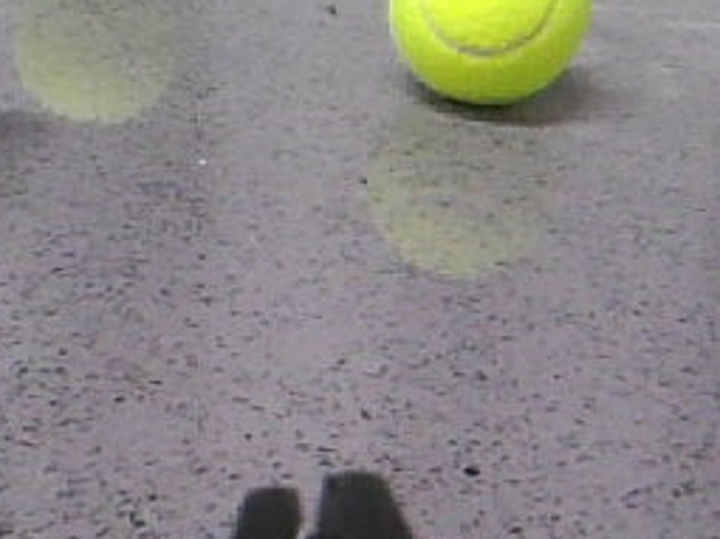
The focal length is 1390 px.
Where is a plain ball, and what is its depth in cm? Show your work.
Location: (489, 4)
Endpoints: (391, 4), (591, 4)
Span in the image = 591 - 391 = 200 px
Physical span ≈ 6.4 cm
Depth = focal length × physical span / span in the image = 1390 × 6.4 / 200 = 44.5 cm
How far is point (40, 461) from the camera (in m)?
0.267
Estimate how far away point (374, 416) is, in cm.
29.3
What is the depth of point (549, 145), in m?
0.444
